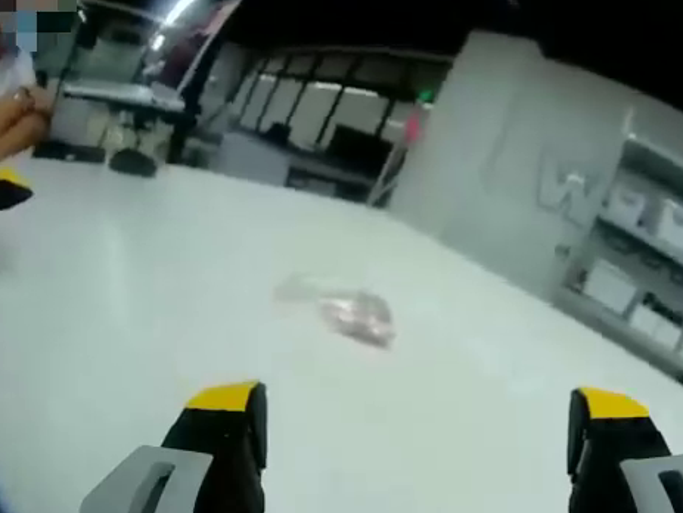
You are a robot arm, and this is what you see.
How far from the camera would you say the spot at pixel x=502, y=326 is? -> ~48.5cm
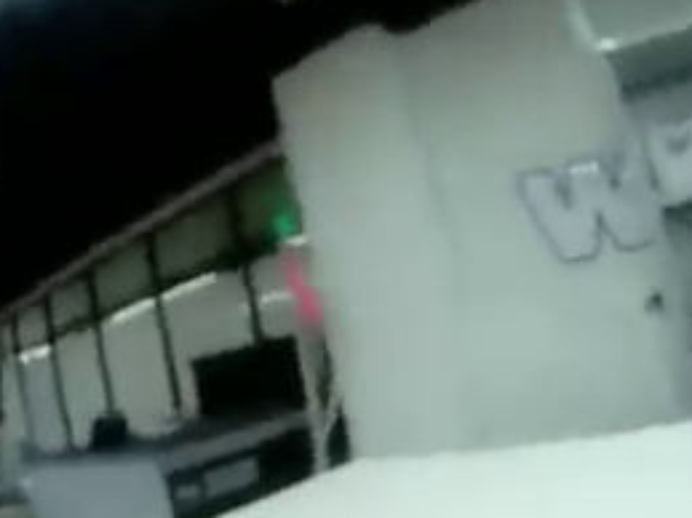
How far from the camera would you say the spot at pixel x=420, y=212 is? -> ~271.9cm
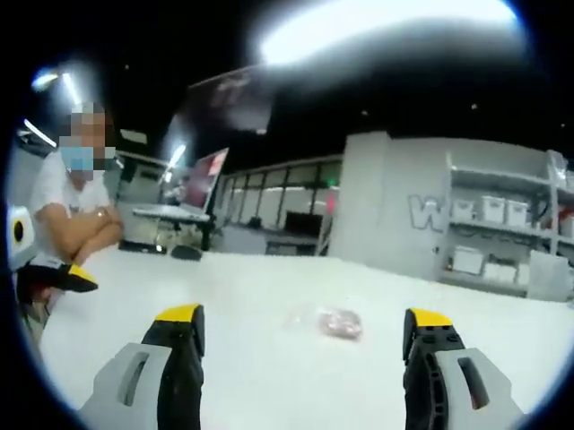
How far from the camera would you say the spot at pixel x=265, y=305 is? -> ~34.7cm
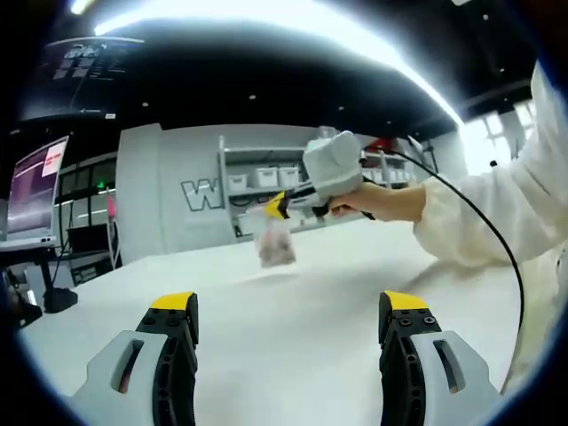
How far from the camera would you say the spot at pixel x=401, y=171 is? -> ~377.1cm
